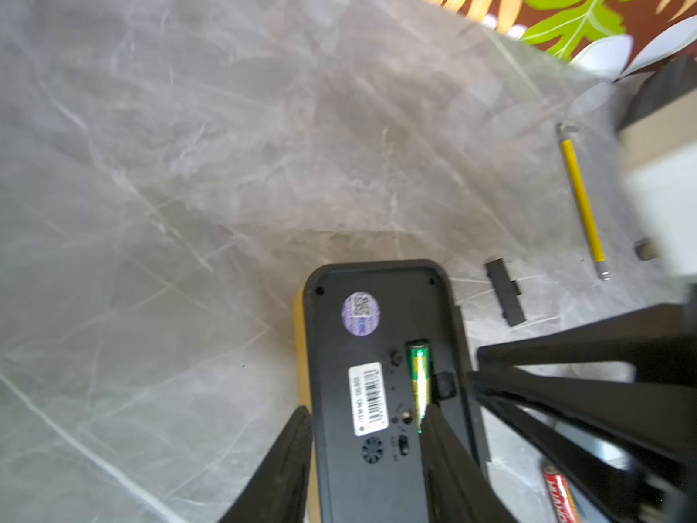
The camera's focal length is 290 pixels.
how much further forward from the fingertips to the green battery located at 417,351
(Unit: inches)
Approx. 3 inches
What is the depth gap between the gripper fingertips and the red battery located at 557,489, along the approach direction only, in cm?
Approx. 6 centimetres
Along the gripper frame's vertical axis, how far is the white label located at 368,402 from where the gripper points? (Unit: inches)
Down 2 inches
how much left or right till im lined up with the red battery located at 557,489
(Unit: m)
Right 0.15 metres
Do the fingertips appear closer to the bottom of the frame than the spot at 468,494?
Nope
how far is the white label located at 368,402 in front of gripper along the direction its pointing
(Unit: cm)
Approx. 5 centimetres
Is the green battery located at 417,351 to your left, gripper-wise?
Nope
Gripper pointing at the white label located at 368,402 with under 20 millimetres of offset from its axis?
Nope
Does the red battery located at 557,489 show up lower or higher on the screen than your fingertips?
Lower
